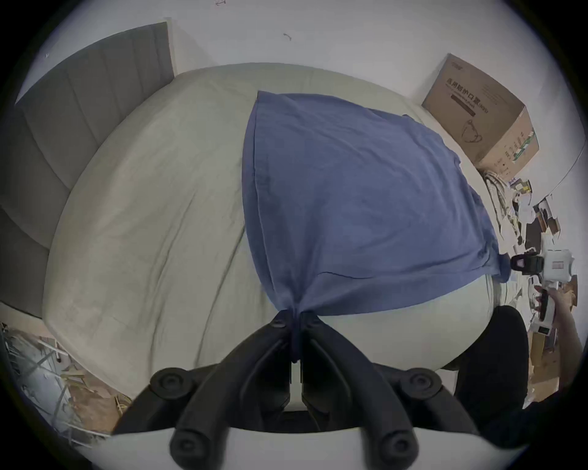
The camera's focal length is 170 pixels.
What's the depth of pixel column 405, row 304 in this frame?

195 mm.

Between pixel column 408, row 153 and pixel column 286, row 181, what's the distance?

305 mm.

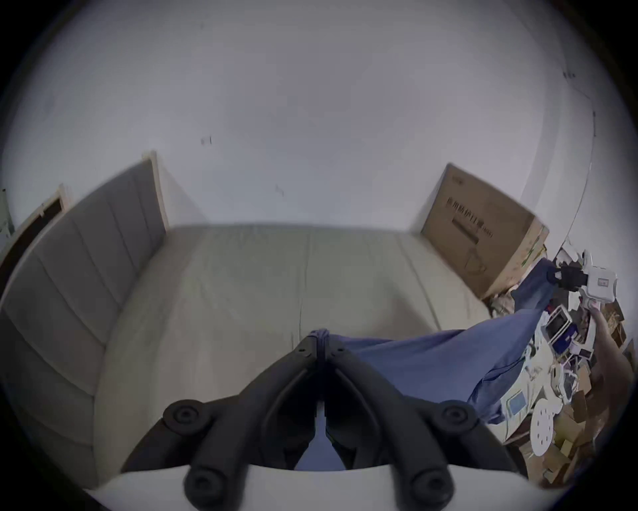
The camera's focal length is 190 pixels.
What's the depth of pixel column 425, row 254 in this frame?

918 mm.

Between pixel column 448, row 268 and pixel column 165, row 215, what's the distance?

1467 mm.

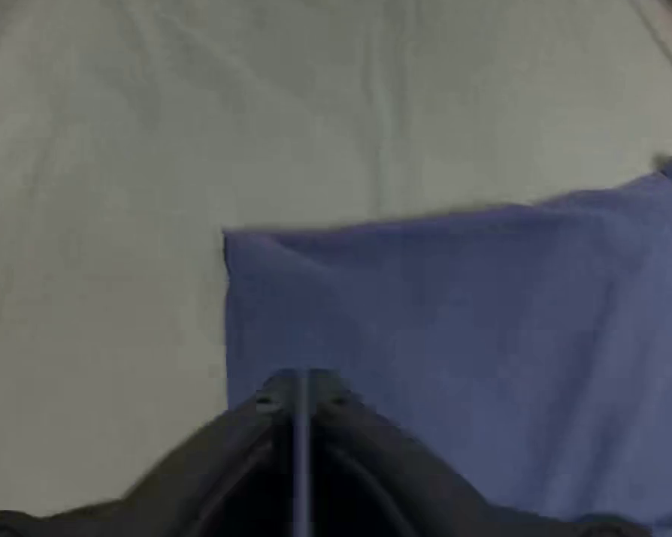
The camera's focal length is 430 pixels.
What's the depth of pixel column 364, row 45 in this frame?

349 mm.

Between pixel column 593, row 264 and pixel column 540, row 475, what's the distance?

148 mm.

